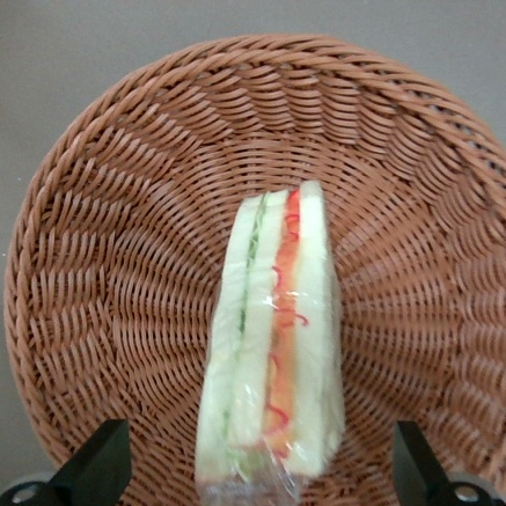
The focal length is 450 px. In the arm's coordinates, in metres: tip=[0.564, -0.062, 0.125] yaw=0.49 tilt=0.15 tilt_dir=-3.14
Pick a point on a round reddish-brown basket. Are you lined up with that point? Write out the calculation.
Round reddish-brown basket: at (448, 271)
Where the gripper would land: (270, 416)
Error right in the picture ≈ 0.085 m
Error up in the picture ≈ 0.050 m
Picture right, in the arm's axes = (cos(yaw), sin(yaw)) = (cos(0.49), sin(0.49)) = (0.882, 0.471)
Picture up, in the arm's axes = (-sin(yaw), cos(yaw)) = (-0.471, 0.882)
Move = error right × picture right + error up × picture up = 0.085 × (0.882, 0.471) + 0.050 × (-0.471, 0.882) = (0.051, 0.084) m
Goal = tip + move = (0.564, -0.062) + (0.051, 0.084) = (0.615, 0.022) m
Length of the move = √(0.051² + 0.084²) = 0.098 m
Lined up (within 0.02 m)? 0.098 ≥ 0.02, so no
